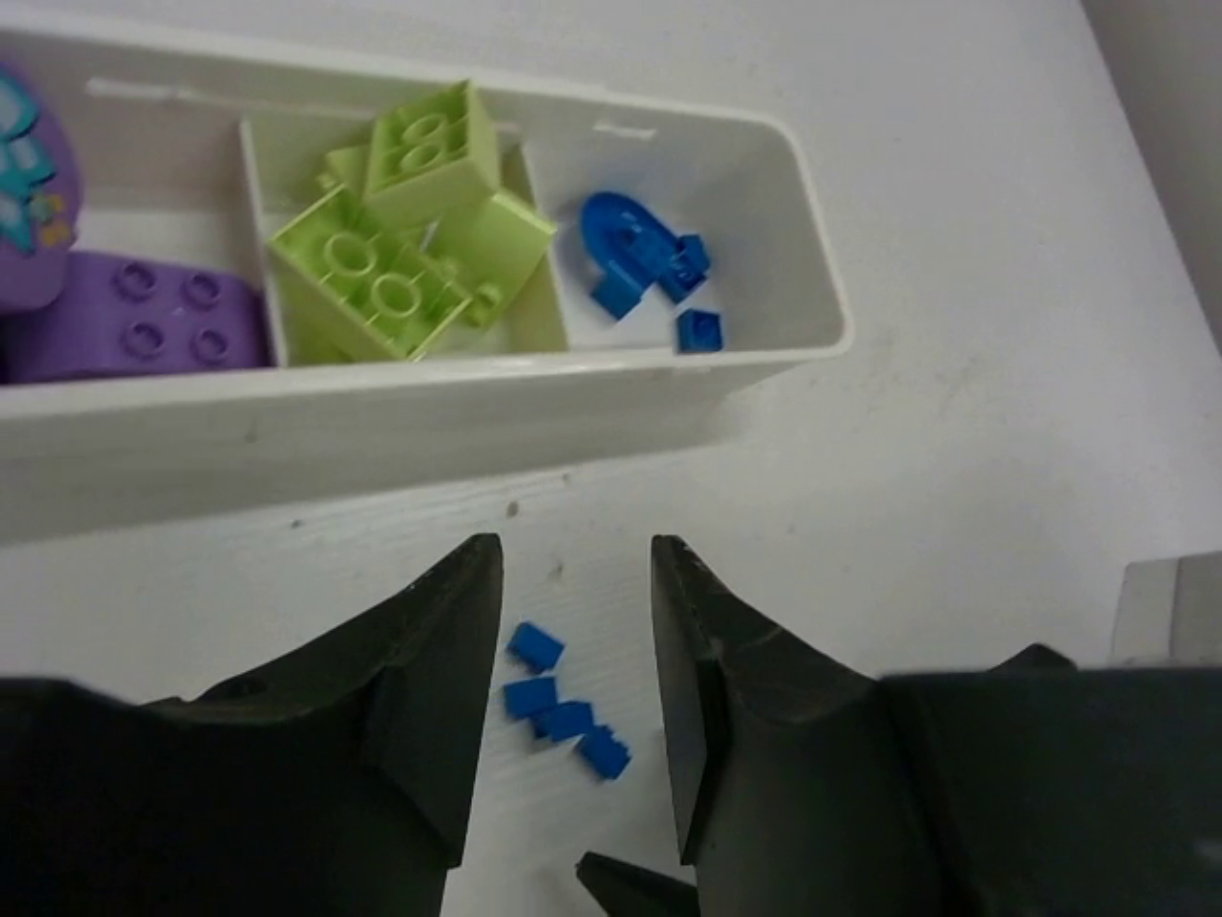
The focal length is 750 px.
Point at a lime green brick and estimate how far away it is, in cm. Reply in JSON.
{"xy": [367, 291], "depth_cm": 20.5}
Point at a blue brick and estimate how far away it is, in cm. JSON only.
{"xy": [531, 644], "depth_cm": 24.4}
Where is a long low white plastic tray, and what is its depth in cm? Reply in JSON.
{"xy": [201, 134], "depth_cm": 20.7}
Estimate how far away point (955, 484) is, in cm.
37.2
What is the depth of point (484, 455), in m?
0.260
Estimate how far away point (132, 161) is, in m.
0.209
